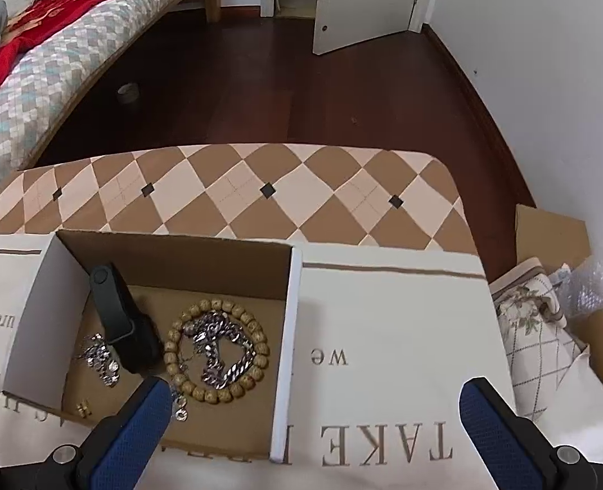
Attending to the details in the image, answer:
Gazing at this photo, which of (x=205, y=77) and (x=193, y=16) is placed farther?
(x=193, y=16)

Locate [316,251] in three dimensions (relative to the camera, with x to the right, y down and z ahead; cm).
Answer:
(1.2, 0.6, 28.8)

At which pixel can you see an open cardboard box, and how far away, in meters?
(183, 245), 0.212 meters

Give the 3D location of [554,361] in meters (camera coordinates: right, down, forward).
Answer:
(0.460, 0.200, 0.481)

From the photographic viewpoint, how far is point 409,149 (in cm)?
107.9

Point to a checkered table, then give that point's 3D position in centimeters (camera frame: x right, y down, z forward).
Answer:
[260,179], at (-3.9, -6.4, 33.1)

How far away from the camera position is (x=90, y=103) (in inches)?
47.49

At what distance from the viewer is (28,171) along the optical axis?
1.116ft

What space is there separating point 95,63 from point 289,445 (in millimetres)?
824

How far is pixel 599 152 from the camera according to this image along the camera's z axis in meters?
0.586

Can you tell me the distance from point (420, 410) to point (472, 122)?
132.8cm

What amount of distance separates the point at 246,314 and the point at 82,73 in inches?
26.80

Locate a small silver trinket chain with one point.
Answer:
(100, 357)

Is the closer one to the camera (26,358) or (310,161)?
(26,358)

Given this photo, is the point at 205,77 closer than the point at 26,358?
No

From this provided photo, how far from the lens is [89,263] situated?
0.237 meters

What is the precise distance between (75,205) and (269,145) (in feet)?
0.715

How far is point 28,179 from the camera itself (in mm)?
332

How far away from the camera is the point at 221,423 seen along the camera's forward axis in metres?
0.207

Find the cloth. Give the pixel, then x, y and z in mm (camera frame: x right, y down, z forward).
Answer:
(402, 377), at (73, 95, 232)

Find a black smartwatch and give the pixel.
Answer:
(120, 320)

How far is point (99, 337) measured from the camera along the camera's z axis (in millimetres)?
233

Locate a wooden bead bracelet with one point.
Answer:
(174, 348)
